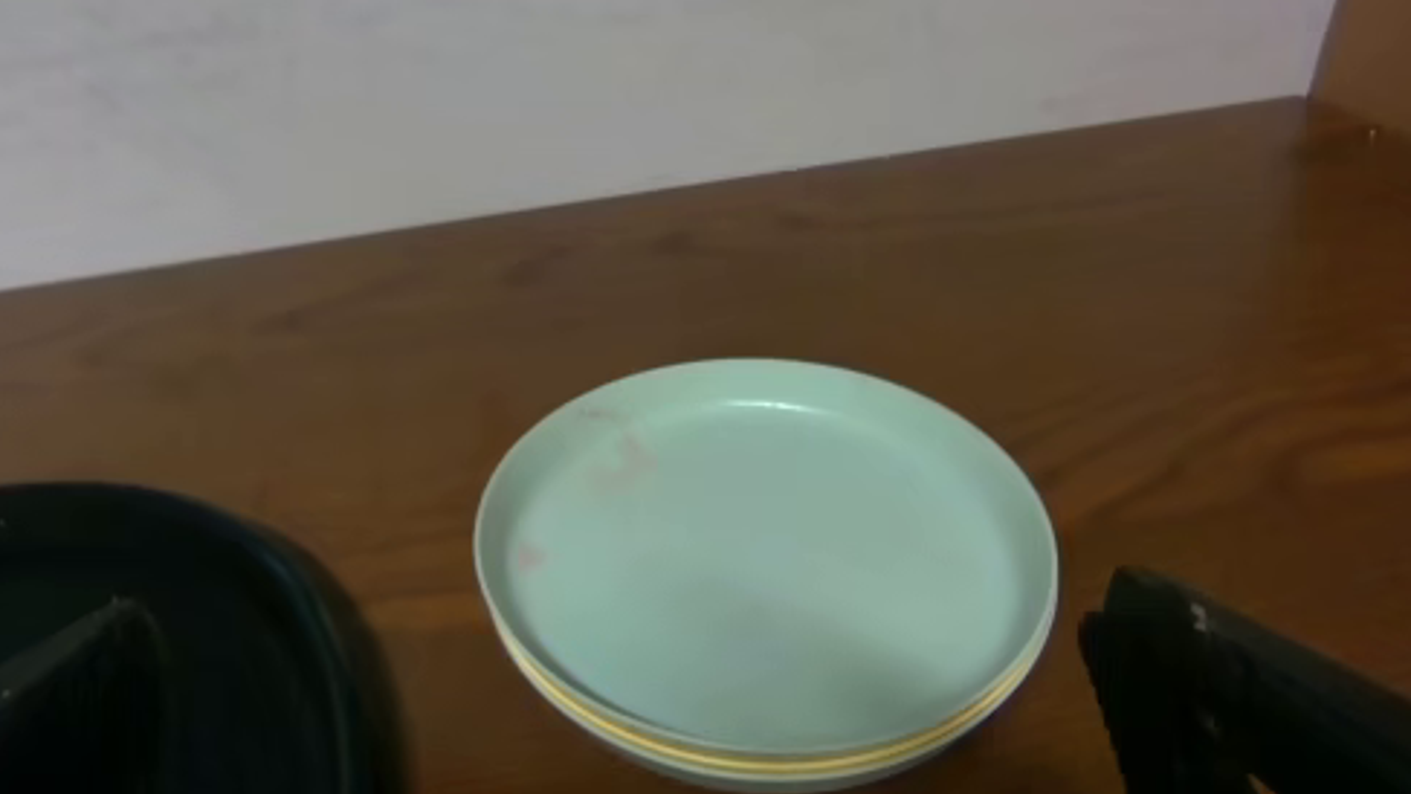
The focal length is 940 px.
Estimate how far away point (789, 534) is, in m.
0.338
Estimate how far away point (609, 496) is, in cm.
36.1
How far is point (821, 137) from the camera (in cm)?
62.2
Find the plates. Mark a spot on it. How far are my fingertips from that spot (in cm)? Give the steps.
Where the fingertips would meet: at (600, 663), depth: about 9.5 cm
Plates: at (763, 560), depth: about 32.9 cm
Forward = object depth - fingertip depth = 32.9 - 9.5 = 23.4 cm
Right of the fingertips: about 5.6 cm
Down from the fingertips: about 5.0 cm
Total distance = sqrt(forward^2 + right^2 + down^2) = sqrt(23.4^2 + 5.6^2 + 5.0^2) = 24.6 cm
